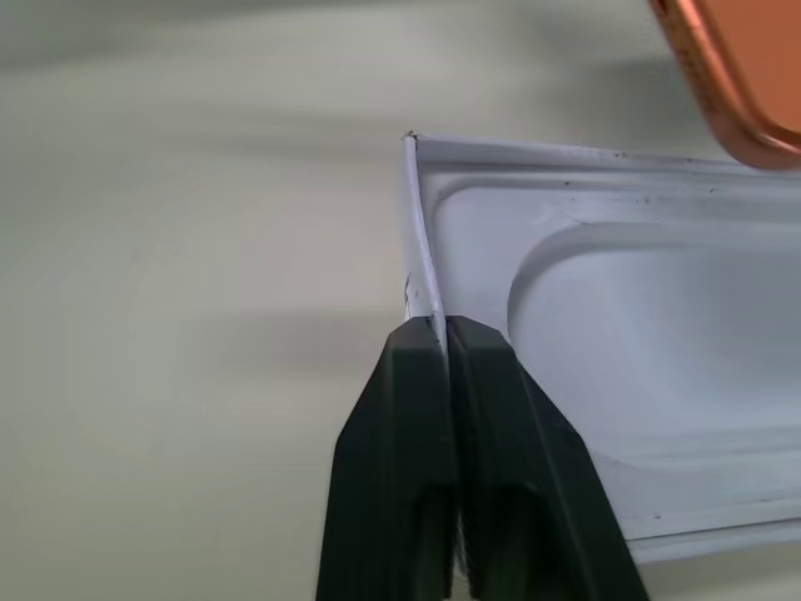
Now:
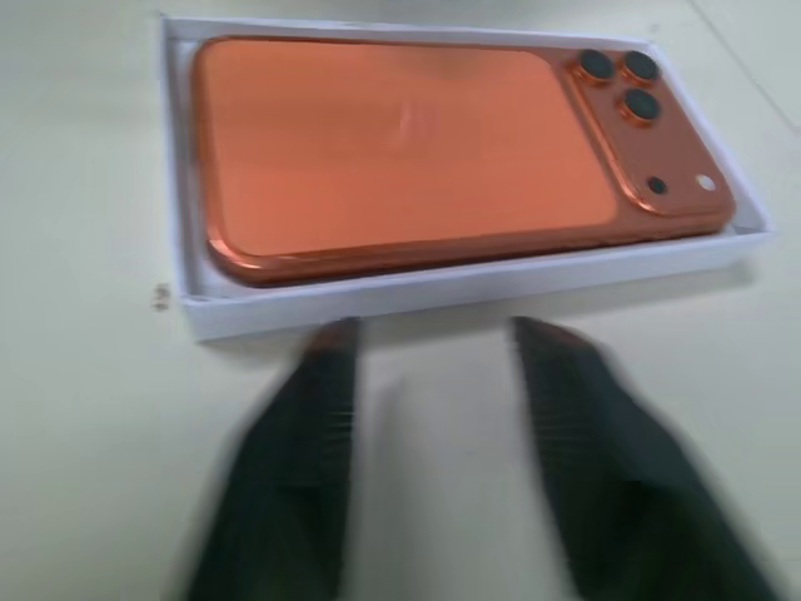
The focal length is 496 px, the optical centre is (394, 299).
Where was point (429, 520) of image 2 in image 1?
out of view
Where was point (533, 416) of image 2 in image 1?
on the gripper
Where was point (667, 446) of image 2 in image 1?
on the gripper
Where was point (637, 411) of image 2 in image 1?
on the gripper
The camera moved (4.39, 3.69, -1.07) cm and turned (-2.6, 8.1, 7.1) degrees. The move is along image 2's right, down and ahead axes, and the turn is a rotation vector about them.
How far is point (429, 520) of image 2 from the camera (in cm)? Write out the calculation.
Same point in image 1: out of view, so can't triangulate
Depth ≈ 9.6 cm
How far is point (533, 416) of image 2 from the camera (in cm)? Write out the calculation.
Same point in image 1: it moves with the camera, so can't triangulate
Depth ≈ 8.9 cm
